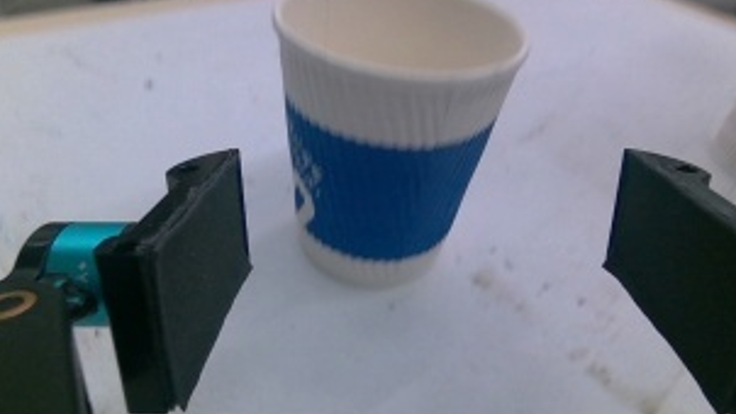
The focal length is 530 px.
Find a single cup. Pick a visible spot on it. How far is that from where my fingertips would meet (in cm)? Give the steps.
Where the fingertips would meet: pixel (427, 212), depth ~ 11.4 cm
Single cup: pixel (398, 130), depth ~ 14.1 cm
Forward = object depth - fingertip depth = 14.1 - 11.4 = 2.7 cm
Right of the fingertips ~ -0.5 cm
Down from the fingertips ~ -2.0 cm
Distance = sqrt(forward**2 + right**2 + down**2) = sqrt(2.7**2 + (-0.5)**2 + (-2.0)**2) = 3.4 cm
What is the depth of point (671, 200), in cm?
8.9
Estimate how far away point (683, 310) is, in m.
0.086
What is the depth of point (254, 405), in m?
0.155
